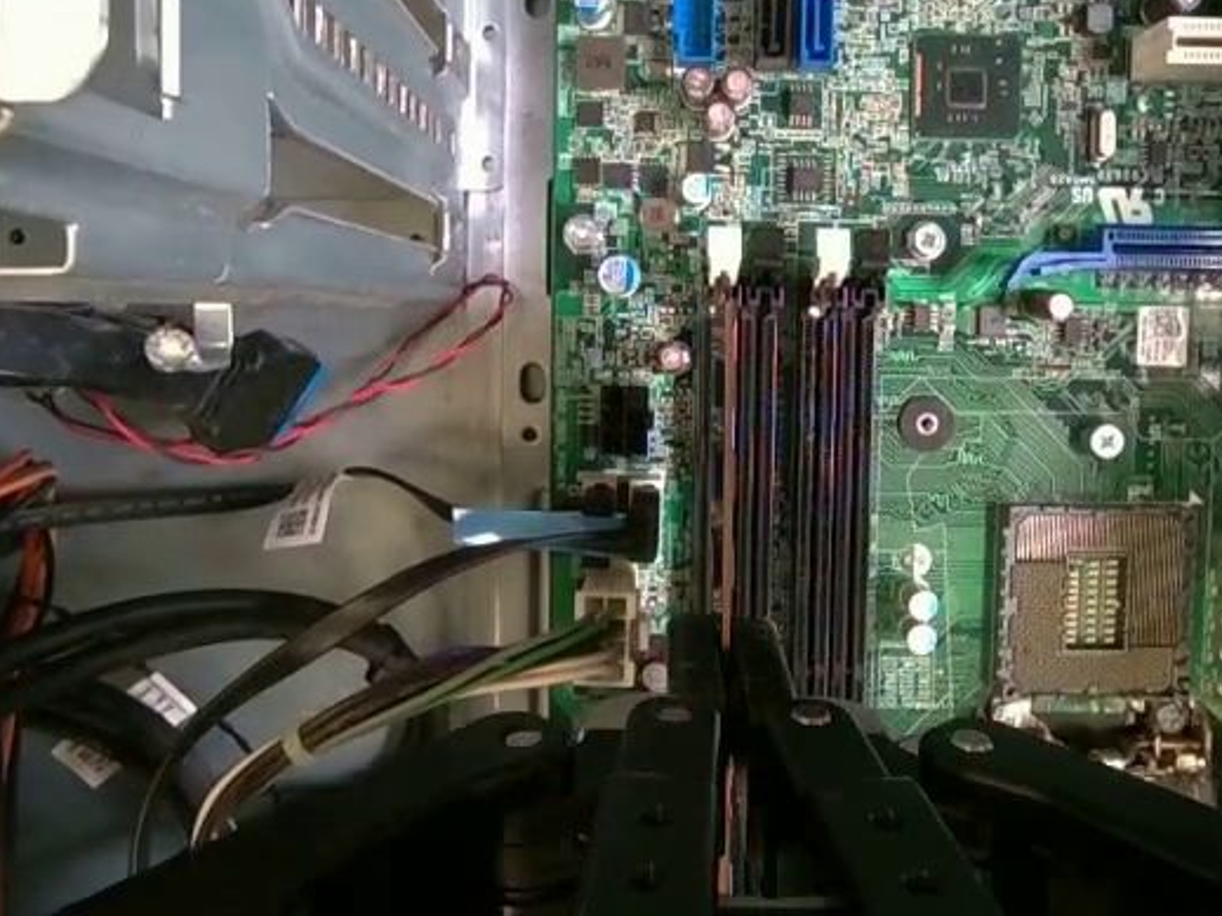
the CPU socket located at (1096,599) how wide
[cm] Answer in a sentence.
I'd say 4.2cm.
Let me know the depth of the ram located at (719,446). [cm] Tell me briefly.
About 19.5cm.
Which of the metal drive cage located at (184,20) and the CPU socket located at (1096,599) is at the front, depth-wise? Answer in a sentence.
The metal drive cage is nearer the lens.
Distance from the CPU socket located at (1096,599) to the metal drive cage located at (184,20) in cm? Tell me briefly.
Best guess: 20.2cm.
